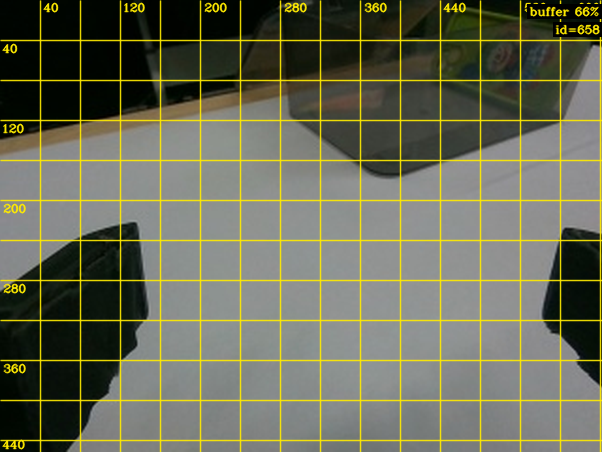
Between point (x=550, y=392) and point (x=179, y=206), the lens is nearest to point (x=550, y=392).
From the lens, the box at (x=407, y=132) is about 28.2 centimetres away.
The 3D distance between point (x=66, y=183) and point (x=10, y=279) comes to 10.7 centimetres.
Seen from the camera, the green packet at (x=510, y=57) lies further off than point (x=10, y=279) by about 6.3 centimetres.
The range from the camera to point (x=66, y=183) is 31.5 centimetres.
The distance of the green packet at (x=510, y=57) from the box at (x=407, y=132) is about 9.9 centimetres.
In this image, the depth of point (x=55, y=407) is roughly 6.1 centimetres.
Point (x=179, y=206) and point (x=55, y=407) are 23.2 centimetres apart.
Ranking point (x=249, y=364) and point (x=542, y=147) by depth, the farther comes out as point (x=542, y=147).
